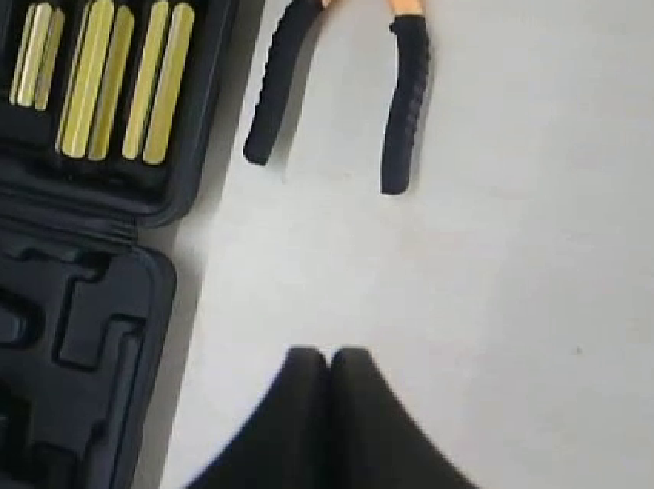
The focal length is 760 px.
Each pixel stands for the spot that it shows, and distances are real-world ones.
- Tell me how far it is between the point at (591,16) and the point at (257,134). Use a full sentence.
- Measured in 3D, the distance from the point at (591,16) to the point at (257,134) is 136 mm.
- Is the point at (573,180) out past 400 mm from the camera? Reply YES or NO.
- NO
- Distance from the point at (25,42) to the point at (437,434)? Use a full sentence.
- The Euclidean distance from the point at (437,434) to the point at (25,42) measures 224 mm.
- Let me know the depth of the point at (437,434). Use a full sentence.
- Relative to the camera, the point at (437,434) sits at a depth of 306 mm.
